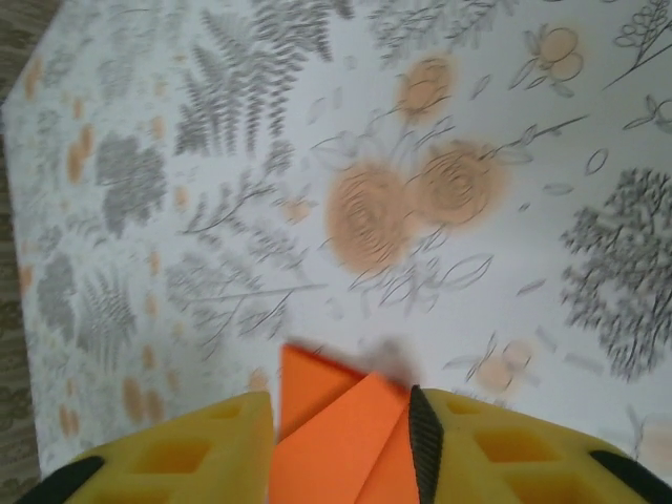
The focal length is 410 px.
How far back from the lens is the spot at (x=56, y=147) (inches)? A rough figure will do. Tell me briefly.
Relative to the camera, the spot at (x=56, y=147) sits at a depth of 17 in.
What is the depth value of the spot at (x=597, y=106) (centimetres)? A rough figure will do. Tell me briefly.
From the viewpoint of this photo, the spot at (x=597, y=106) is 12 cm away.
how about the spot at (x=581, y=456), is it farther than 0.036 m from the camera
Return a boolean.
true
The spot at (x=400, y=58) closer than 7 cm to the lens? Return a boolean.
false
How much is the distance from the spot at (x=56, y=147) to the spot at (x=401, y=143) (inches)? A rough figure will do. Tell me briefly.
The spot at (x=401, y=143) lies at a distance from the spot at (x=56, y=147) of about 17 in.
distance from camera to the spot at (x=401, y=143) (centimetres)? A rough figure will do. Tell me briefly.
From the lens, the spot at (x=401, y=143) is about 16 cm away.
